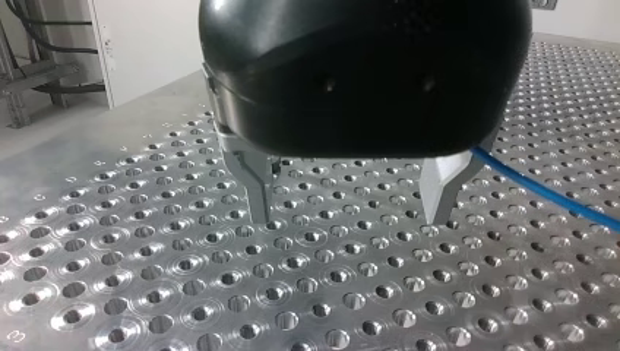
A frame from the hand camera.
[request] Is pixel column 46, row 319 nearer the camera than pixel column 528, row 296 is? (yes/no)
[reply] yes
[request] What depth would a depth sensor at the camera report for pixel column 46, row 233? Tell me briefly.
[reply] 19.9 cm or so.
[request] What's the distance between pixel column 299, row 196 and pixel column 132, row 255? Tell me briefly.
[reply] Estimated: 8.6 cm.
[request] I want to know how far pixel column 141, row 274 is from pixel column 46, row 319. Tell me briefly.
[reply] Just about 3.6 cm.
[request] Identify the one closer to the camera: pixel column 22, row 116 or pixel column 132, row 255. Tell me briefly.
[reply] Pixel column 132, row 255, by the look of it.
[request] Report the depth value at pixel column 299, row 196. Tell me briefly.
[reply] 23.5 cm from the camera.
